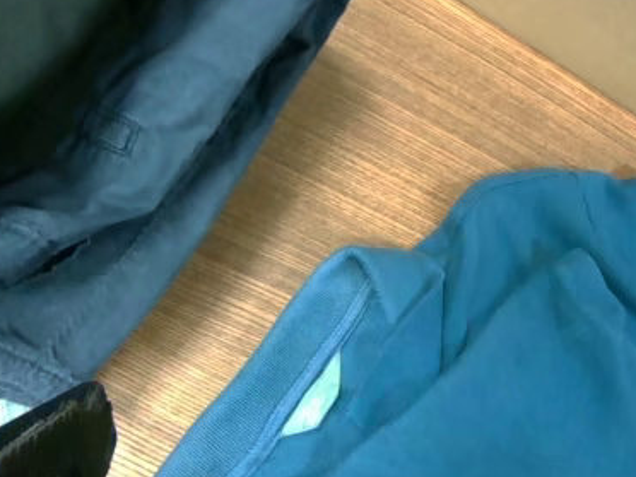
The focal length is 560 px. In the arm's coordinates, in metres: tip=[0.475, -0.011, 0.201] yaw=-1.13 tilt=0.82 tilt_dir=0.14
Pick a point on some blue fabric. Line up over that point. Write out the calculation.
Blue fabric: at (11, 308)
Going straight down, the gripper lands at: (263, 400)
Offset right in the image ≈ -0.100 m
Offset up in the image ≈ 0.032 m
Image right, in the arm's axes = (cos(yaw), sin(yaw)) = (cos(-1.13), sin(-1.13)) = (0.427, -0.904)
Image up, in the arm's axes = (-sin(yaw), cos(yaw)) = (0.904, 0.427)
Move = offset right × image right + offset up × image up = -0.100 × (0.427, -0.904) + 0.032 × (0.904, 0.427) = (-0.014, 0.104) m
New position = tip + move = (0.475, -0.011) + (-0.014, 0.104) = (0.461, 0.093) m
Distance to move = √((-0.014)² + 0.104²) = 0.105 m
Lined up to begin with (within 0.02 m)? 0.105 ≥ 0.02, so no
